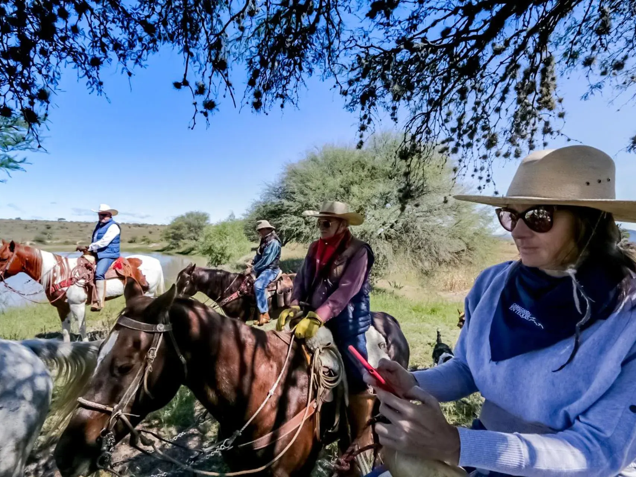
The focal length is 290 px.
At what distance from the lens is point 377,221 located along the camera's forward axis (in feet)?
50.9

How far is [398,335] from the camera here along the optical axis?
3526mm

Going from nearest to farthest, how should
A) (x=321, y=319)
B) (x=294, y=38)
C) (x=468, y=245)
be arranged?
1. (x=321, y=319)
2. (x=294, y=38)
3. (x=468, y=245)

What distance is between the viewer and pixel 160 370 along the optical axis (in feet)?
5.35

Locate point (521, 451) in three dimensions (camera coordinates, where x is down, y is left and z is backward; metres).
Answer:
(0.62, -0.58, -0.87)

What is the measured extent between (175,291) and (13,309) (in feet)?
41.6

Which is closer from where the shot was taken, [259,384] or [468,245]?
[259,384]

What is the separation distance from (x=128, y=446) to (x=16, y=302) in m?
11.2

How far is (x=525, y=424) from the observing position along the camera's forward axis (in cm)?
110

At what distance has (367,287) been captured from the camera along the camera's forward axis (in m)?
3.11

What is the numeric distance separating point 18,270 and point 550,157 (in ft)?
28.8

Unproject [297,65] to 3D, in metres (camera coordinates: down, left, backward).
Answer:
(-2.12, 0.26, -3.57)

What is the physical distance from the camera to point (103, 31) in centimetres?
250

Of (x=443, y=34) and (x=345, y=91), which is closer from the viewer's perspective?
(x=443, y=34)

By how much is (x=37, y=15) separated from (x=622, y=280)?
3.57 metres

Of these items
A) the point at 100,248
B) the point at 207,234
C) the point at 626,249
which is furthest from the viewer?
the point at 207,234

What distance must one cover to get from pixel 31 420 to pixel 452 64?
5.38 meters

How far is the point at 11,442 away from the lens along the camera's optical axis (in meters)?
1.93

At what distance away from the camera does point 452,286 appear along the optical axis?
16.1 m

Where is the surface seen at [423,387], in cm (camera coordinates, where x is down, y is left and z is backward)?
(69, -48, -137)

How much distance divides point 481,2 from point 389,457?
387cm

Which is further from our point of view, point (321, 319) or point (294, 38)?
point (294, 38)

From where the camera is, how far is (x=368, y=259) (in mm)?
2919
